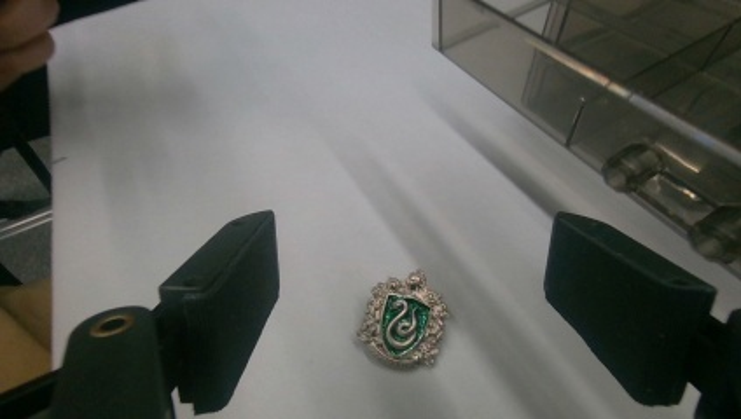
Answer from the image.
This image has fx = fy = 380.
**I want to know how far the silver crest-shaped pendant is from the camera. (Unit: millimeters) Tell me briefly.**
Maybe 153 mm.

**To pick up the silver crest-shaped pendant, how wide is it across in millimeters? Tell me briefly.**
My estimate is 32 mm.

